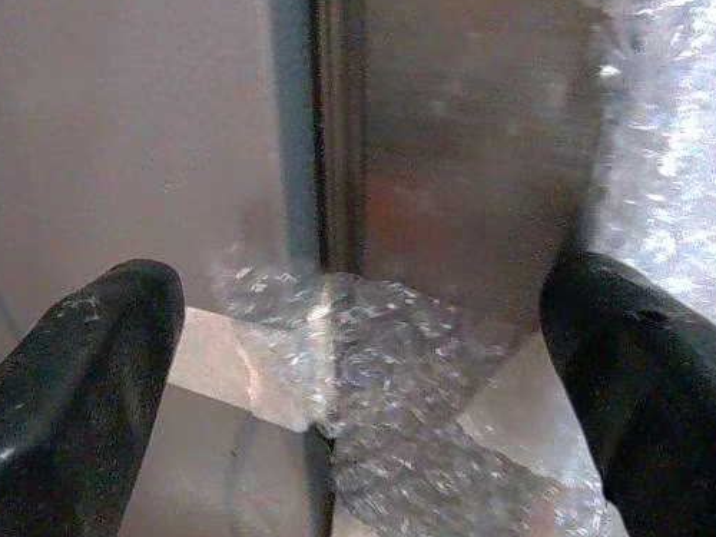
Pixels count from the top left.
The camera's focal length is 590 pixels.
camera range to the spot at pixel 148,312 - 3.2 inches
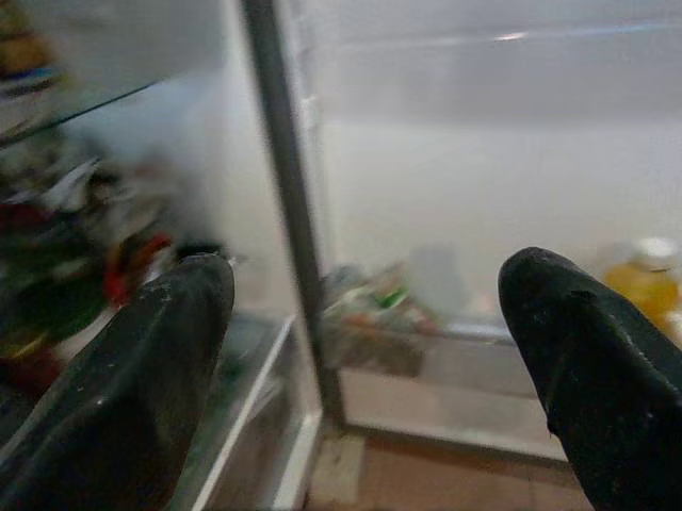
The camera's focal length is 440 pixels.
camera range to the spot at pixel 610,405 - 2.5 inches
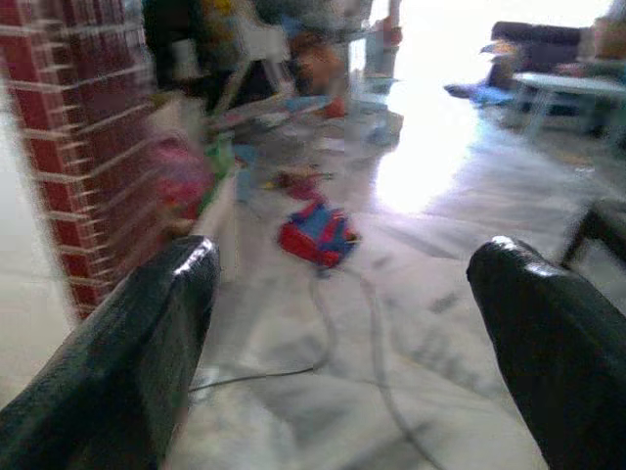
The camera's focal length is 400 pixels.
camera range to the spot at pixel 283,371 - 39.6 inches
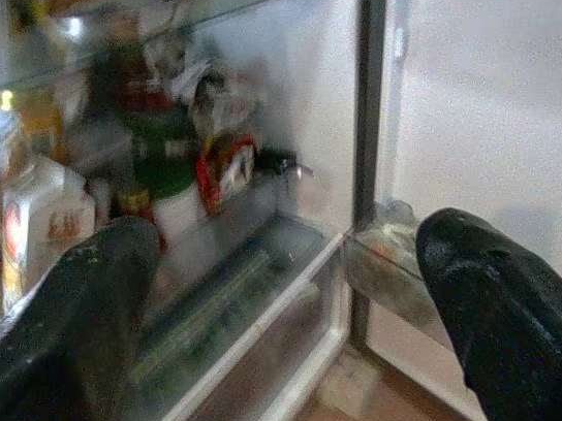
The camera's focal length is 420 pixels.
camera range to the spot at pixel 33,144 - 19.0 inches
